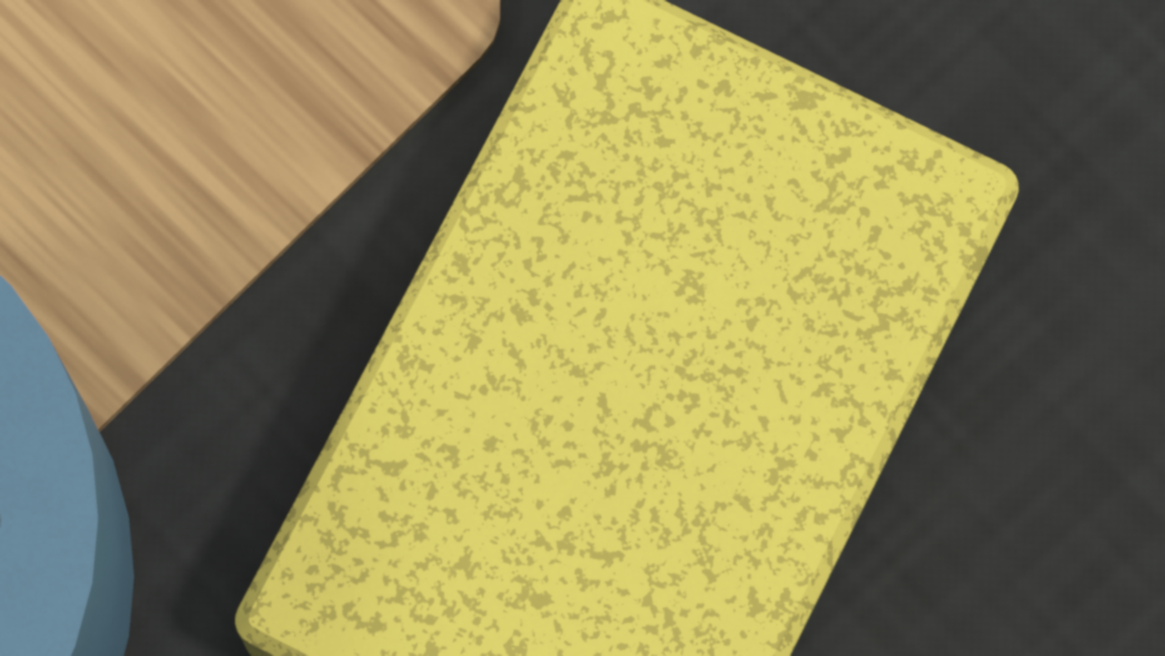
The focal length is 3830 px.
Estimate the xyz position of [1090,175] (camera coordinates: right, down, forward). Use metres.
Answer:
(0.078, -0.023, 0.586)

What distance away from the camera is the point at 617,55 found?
0.560m

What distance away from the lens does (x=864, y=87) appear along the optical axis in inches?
23.17

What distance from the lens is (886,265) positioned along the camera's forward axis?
0.554 meters

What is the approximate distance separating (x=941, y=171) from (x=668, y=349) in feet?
0.157

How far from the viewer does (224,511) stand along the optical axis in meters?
0.572

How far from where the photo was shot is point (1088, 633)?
570 mm

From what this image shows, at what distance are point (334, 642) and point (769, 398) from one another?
0.234 ft

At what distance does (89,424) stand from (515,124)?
7.6cm

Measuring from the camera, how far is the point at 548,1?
591 millimetres

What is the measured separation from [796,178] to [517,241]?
4.2 cm

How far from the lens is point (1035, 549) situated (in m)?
0.573

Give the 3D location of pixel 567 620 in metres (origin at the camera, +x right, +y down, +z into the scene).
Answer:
(-0.002, 0.041, 0.541)

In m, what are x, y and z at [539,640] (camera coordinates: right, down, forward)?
(-0.006, 0.044, 0.541)

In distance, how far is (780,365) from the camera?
0.550 m

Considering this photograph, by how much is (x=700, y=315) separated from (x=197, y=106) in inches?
3.48

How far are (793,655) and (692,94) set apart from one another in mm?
85

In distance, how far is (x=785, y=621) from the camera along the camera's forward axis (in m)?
0.542
